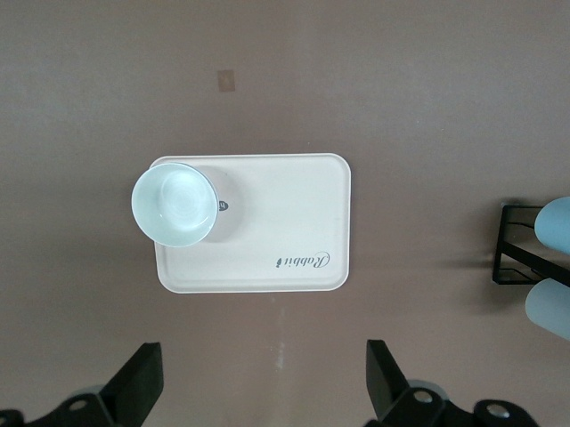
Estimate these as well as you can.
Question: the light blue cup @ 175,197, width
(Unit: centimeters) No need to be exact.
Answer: Best guess: 12 centimeters.

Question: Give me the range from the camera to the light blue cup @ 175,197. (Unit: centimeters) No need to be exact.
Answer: Close to 52 centimeters.

